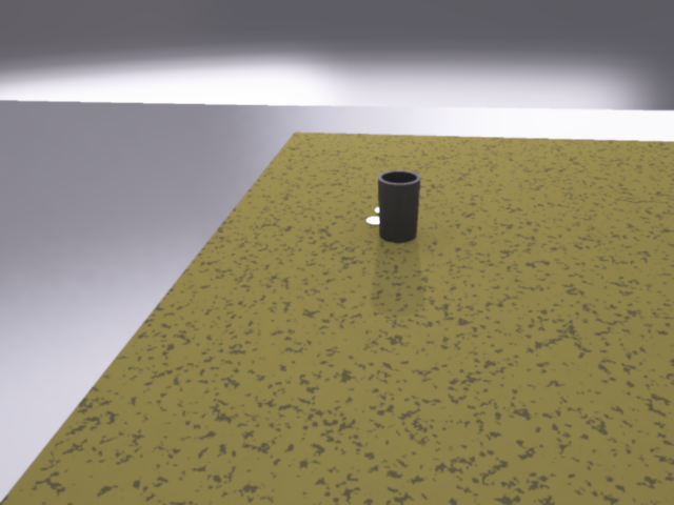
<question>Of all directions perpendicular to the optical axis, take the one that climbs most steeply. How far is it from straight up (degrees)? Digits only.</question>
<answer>26</answer>
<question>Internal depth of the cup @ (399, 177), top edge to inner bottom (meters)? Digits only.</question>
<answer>0.069</answer>
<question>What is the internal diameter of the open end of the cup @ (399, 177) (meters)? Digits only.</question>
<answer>0.041</answer>
